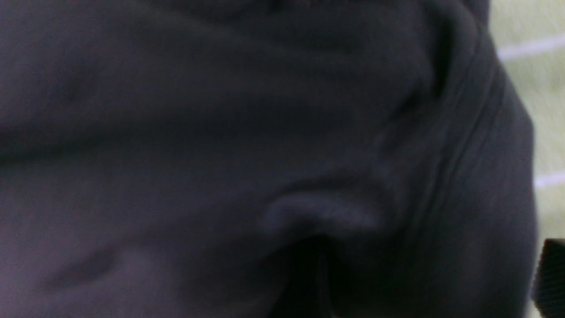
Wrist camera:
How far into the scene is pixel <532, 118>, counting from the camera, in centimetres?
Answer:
I'd estimate 10.6 centimetres.
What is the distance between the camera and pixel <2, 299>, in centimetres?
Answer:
The camera is 12.4 centimetres from pixel <2, 299>.
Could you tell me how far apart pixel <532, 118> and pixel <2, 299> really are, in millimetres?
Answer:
Around 163 millimetres.
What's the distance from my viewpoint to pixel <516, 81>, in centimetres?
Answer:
About 10.2 centimetres from the camera.
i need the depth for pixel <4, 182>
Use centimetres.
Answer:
11.8 centimetres from the camera.
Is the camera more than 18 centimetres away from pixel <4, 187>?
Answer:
no
